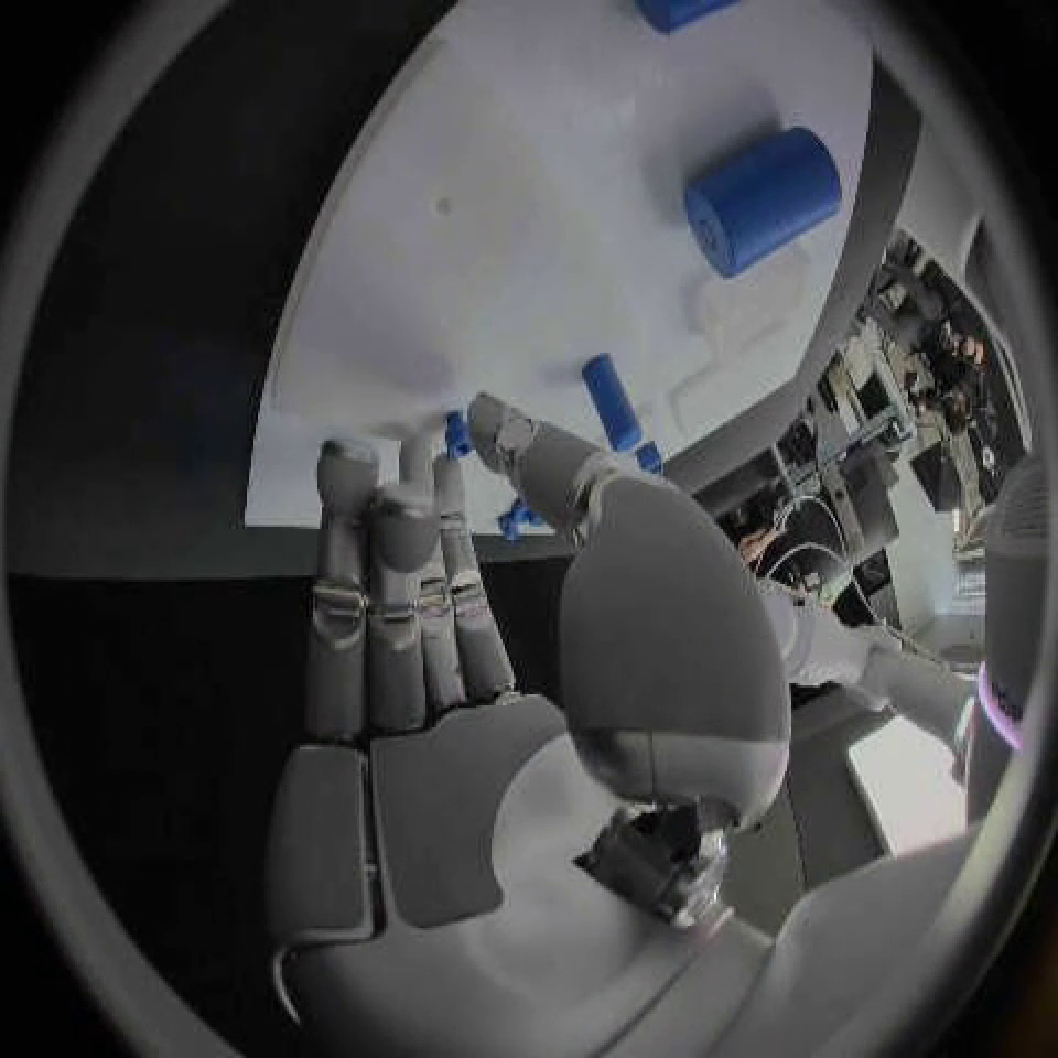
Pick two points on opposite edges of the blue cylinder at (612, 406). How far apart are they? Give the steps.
Real size ≈ 3.9 cm
Edges: (594, 361), (630, 448)
Size in the image = √((630 − 594)² + (448 − 361)²) = 94 px
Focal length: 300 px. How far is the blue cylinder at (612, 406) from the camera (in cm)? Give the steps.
Distance = focal length × real size ÷ size in the image = 300 × 3.9 ÷ 94 = 12.4 cm
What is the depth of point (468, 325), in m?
0.102
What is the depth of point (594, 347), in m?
0.137
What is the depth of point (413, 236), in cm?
6.7
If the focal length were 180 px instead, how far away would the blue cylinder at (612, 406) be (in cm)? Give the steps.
Distance = focal length × real size ÷ size in the image = 180 × 3.9 ÷ 94 = 7.5 cm
